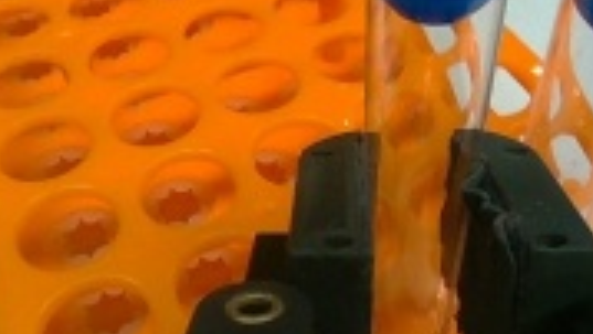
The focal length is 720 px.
Operator: Give me the depth of the orange rack at (124, 74).
Robot: approximately 0.165 m
Operator: Estimate the true distance between point (269, 124) and the orange rack at (124, 74).
Robot: approximately 0.038 m
Operator: How far is point (389, 167) from me, looking through this camera?
Robot: approximately 0.081 m
Operator: Can you tell me which is farther away, point (269, 124) or point (200, 332)?
Robot: point (269, 124)
Operator: Distance of point (289, 74) from the lens?
Robot: approximately 0.162 m
Operator: distance from camera to point (339, 71)?
Robot: approximately 0.163 m
